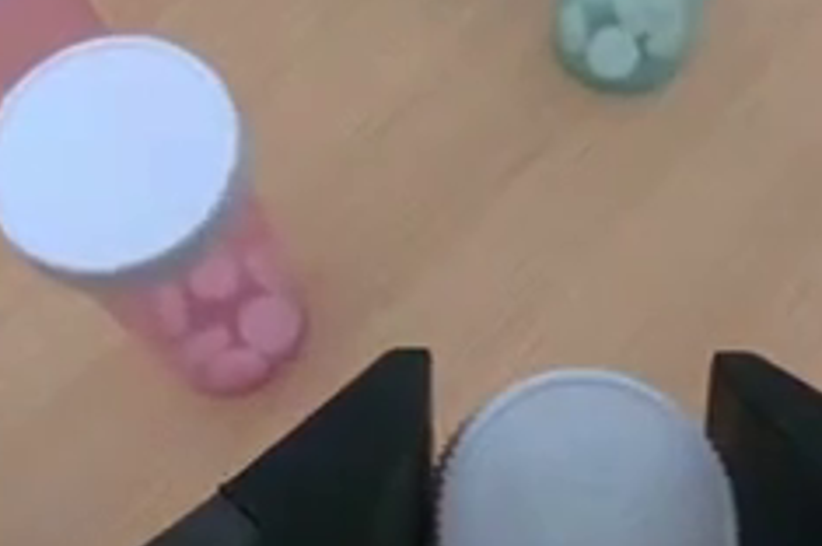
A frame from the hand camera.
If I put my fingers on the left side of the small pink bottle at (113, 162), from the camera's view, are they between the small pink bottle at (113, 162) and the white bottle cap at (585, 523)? no
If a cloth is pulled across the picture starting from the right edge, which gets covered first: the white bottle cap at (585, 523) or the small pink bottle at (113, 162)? the white bottle cap
